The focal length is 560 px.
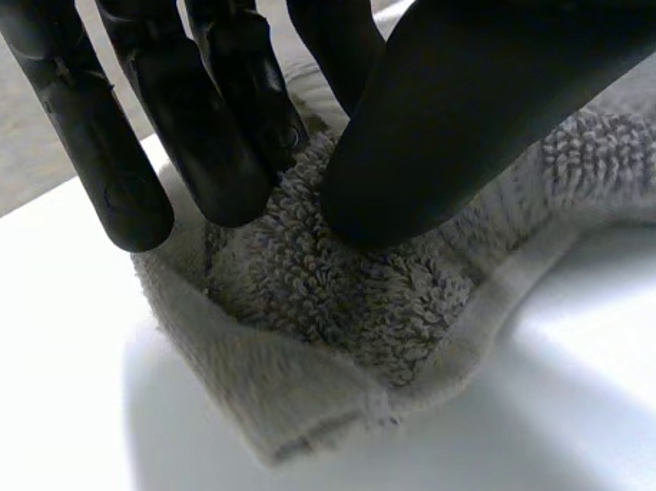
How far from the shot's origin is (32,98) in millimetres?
505

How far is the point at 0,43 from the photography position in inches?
18.96

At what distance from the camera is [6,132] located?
506mm

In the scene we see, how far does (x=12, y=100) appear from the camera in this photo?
1.640 ft

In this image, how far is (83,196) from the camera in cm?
49.2

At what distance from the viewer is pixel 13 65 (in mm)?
491

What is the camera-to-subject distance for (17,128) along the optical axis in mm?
509

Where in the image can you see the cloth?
(269,229)
